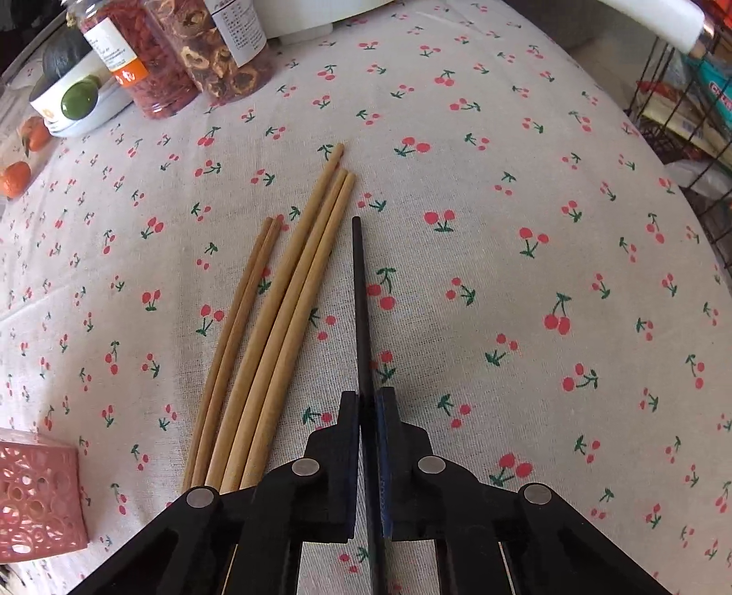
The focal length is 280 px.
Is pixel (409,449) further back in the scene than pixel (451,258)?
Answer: no
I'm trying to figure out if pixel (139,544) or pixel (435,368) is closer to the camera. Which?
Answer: pixel (139,544)
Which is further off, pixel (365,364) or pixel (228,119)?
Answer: pixel (228,119)
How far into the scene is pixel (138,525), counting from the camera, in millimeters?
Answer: 118 mm
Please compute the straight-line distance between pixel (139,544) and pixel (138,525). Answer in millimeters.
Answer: 119 mm
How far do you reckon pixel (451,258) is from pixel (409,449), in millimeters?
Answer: 83 mm
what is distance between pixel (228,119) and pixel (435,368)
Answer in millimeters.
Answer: 193 mm
